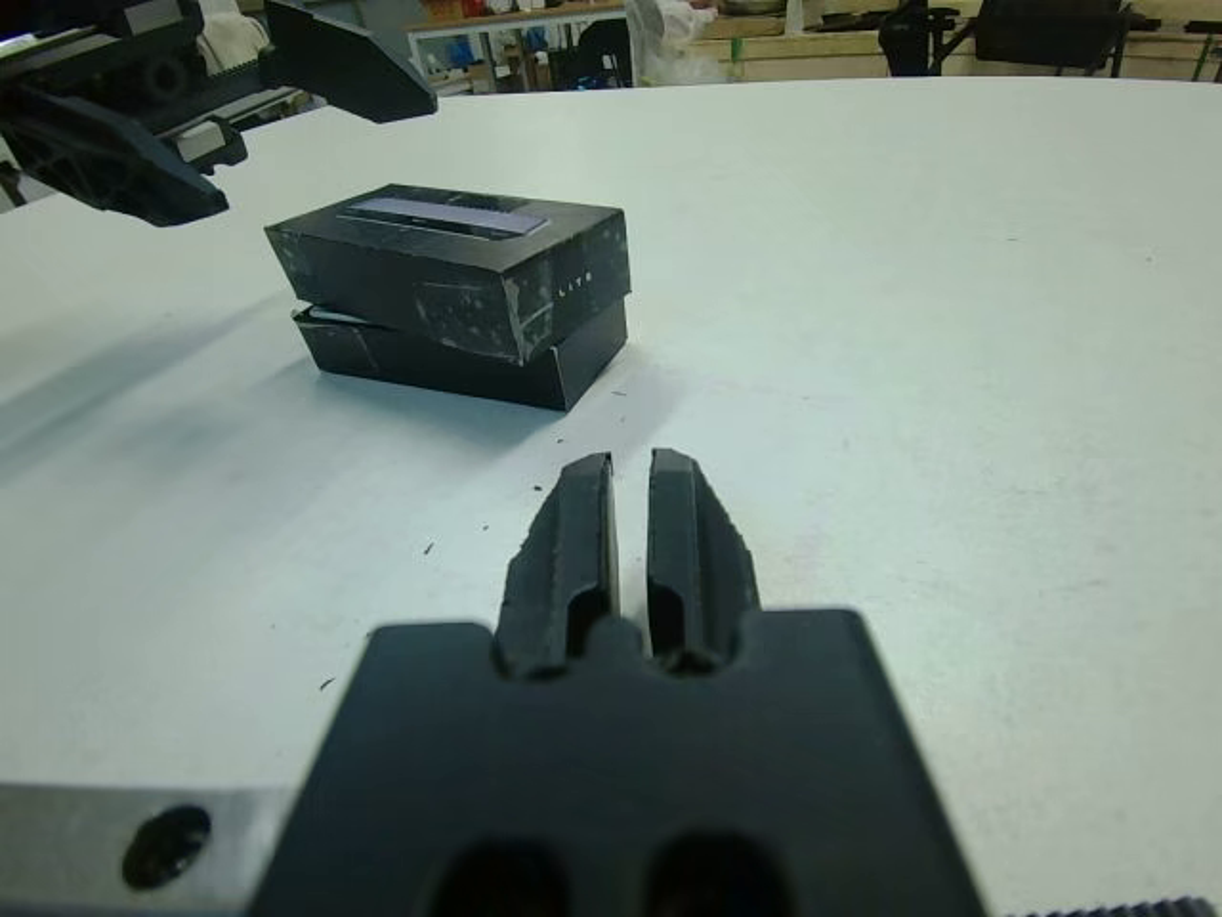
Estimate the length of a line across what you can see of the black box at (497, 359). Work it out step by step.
Real size ≈ 11.1 cm
Opposite edges: (316, 364), (614, 356)
Size in pixels = √((614 − 316)² + (364 − 356)²) = 298 px
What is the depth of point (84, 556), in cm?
15.0
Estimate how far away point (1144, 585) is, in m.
0.113
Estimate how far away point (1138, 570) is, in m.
0.116
